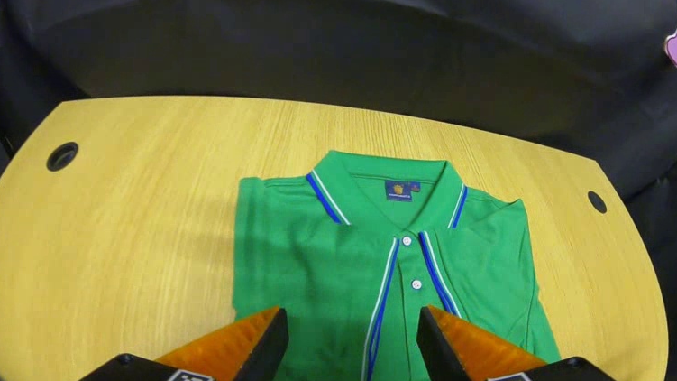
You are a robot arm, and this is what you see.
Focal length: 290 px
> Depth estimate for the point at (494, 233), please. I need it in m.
Around 0.258 m
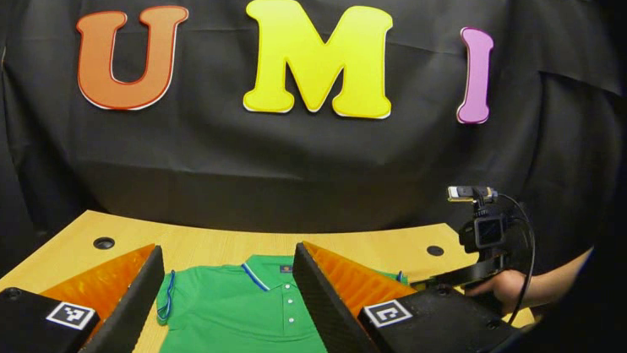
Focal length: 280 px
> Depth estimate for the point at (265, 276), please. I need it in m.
Around 0.502 m
